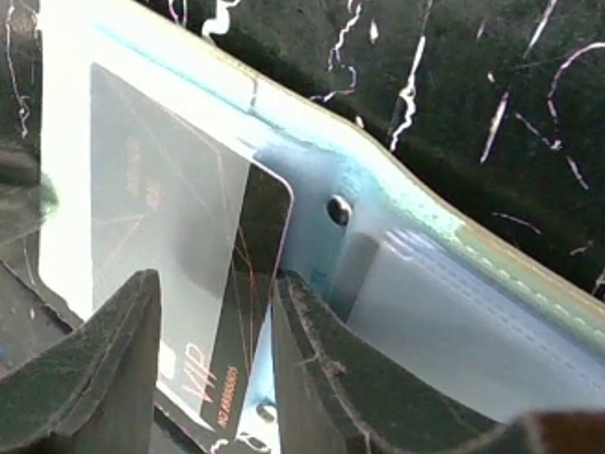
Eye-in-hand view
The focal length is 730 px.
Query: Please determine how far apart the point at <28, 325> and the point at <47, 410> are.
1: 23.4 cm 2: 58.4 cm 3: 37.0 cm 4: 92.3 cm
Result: 1
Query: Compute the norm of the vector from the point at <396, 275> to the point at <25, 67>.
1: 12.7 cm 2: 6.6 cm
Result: 1
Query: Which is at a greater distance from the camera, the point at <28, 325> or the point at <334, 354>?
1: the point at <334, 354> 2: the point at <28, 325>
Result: 2
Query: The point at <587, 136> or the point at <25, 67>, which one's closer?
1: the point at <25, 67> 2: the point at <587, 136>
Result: 2
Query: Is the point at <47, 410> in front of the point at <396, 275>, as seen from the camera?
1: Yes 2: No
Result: 1
